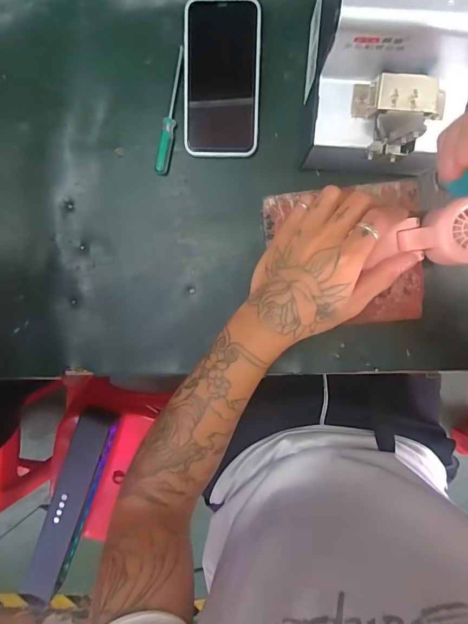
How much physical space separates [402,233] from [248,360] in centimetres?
18.1

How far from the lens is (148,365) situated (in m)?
0.429

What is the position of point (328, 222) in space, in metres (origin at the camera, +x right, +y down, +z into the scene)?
(0.078, -0.073, 0.314)

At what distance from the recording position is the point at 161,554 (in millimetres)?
336

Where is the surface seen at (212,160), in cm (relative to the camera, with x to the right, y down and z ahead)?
(-2.3, -15.6, 39.3)

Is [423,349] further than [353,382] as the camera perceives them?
No

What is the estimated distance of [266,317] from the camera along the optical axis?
33.4cm

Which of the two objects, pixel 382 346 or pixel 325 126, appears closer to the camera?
pixel 325 126

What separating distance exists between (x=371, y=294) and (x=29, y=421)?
1.114 meters

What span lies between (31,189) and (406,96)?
1.183 feet

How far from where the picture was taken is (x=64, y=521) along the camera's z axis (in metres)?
0.697

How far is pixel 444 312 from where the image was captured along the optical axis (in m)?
0.407

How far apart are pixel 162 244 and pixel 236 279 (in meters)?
0.090

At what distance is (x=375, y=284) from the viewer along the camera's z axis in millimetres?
332

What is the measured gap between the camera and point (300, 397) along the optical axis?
0.642 metres

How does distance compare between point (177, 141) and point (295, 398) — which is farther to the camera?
point (295, 398)

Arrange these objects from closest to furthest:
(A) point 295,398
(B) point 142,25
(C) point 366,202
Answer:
1. (C) point 366,202
2. (B) point 142,25
3. (A) point 295,398

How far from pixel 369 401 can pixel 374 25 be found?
1.386 feet

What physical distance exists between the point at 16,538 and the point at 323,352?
53.81 inches

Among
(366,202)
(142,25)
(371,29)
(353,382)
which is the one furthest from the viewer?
(353,382)

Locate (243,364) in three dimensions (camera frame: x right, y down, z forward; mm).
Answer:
(9, 48, 345)

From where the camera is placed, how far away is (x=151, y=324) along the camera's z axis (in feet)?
1.393

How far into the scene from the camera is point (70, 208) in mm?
406
